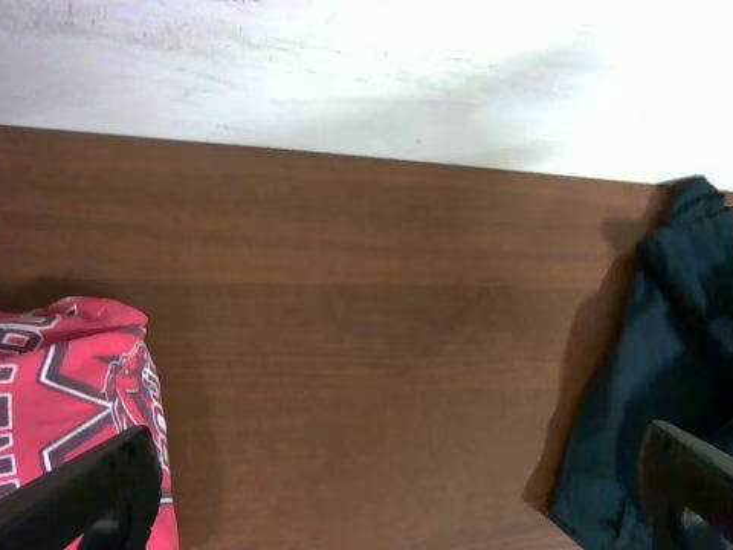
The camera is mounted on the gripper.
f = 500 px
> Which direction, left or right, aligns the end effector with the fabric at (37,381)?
Left.
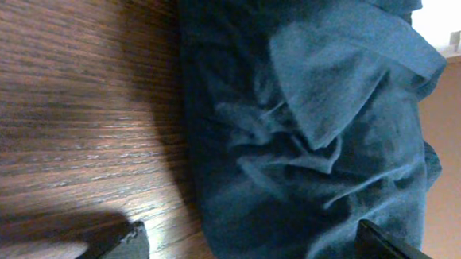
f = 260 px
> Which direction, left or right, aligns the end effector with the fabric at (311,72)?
Right.
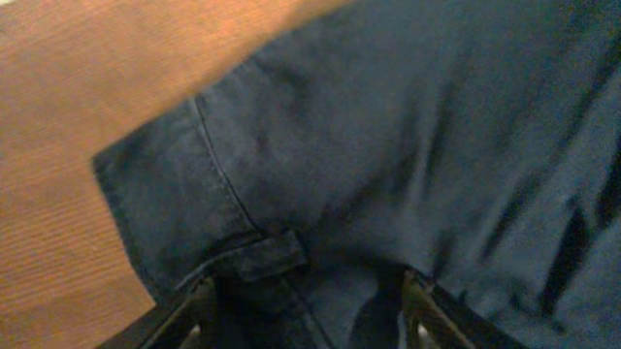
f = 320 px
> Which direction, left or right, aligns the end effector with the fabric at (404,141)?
Right.
